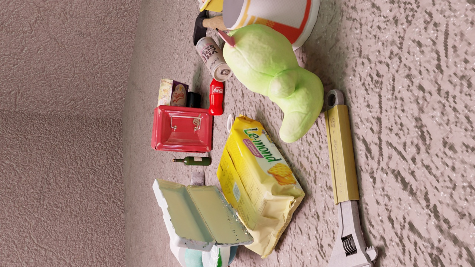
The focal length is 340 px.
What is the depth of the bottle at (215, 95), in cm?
88.4
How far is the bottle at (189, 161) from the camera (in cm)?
92.8
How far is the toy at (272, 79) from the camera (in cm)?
50.6
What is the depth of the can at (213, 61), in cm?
86.6
